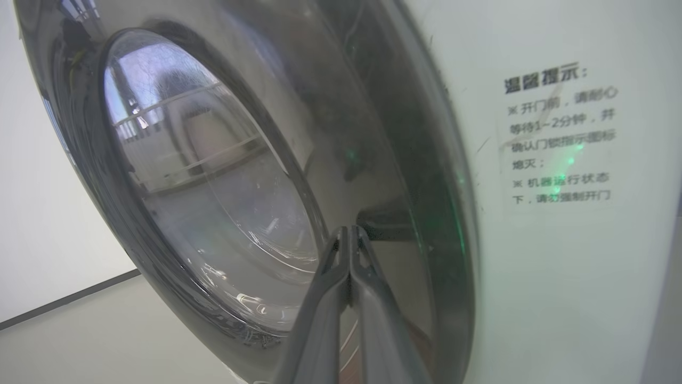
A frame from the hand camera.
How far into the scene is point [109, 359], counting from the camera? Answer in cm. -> About 74.0 centimeters.
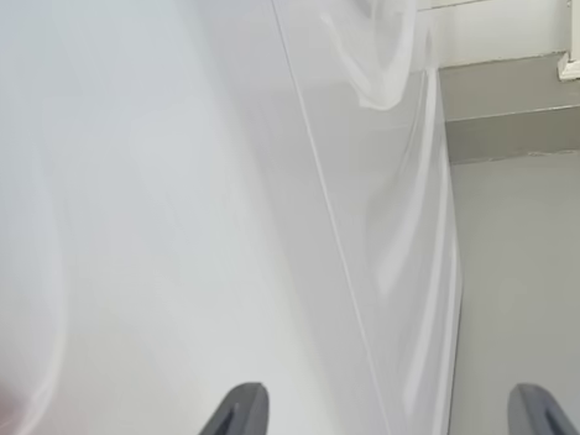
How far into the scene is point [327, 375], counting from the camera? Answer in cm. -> About 21.0 centimeters.
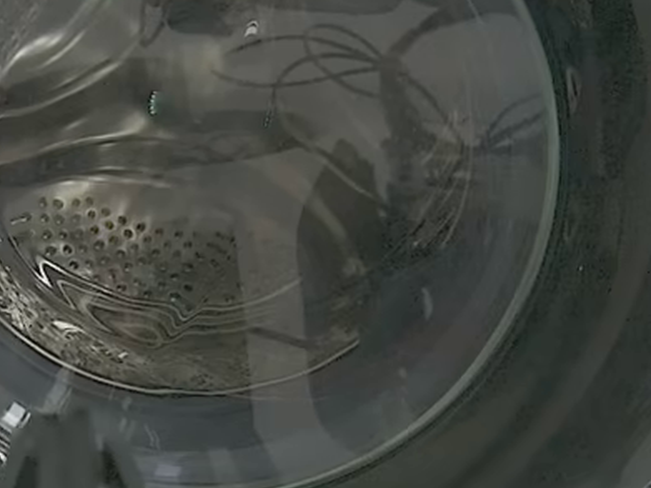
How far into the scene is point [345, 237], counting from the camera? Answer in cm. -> About 36.1 centimeters.
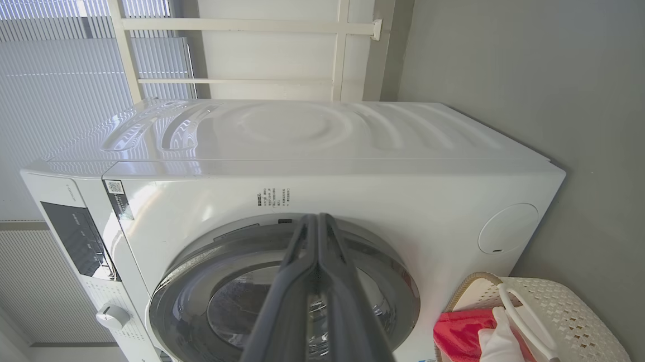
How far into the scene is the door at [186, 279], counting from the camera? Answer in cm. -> About 38.6 centimeters.
